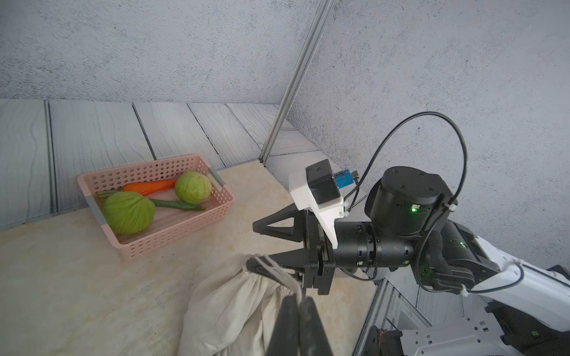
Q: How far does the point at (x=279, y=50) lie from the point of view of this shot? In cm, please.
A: about 69cm
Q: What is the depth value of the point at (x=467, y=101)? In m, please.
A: about 0.53m
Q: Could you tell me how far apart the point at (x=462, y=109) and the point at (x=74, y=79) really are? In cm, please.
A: about 88cm
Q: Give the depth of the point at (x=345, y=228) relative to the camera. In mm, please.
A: about 247mm
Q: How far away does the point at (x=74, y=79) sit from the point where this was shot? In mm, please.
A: about 374mm
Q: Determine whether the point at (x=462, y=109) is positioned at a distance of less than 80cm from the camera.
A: yes
